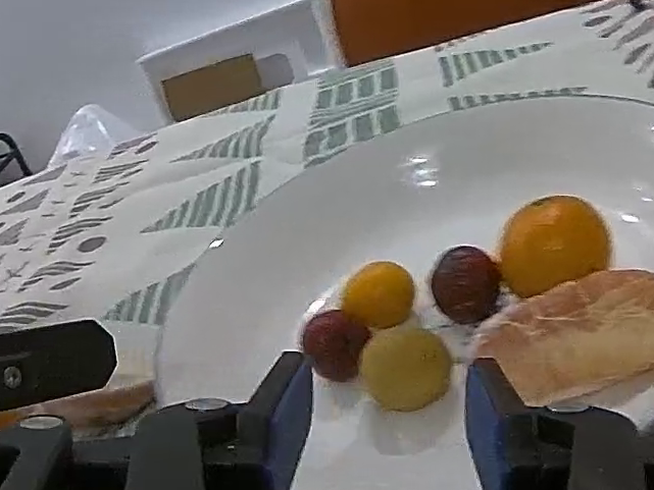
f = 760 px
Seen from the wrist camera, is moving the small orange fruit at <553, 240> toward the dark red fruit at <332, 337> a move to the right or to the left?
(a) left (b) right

(a) left

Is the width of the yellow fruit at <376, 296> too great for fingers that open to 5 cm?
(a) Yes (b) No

(b) No

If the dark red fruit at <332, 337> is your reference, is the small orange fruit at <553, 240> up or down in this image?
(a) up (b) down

(a) up

